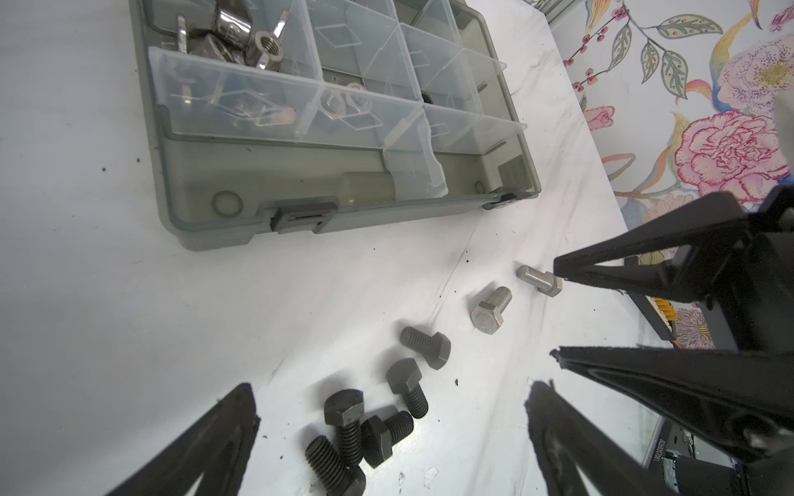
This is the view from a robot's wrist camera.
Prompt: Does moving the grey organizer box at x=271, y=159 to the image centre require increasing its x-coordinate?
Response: yes

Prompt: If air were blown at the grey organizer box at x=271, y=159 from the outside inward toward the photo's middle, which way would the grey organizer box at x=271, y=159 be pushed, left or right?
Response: right

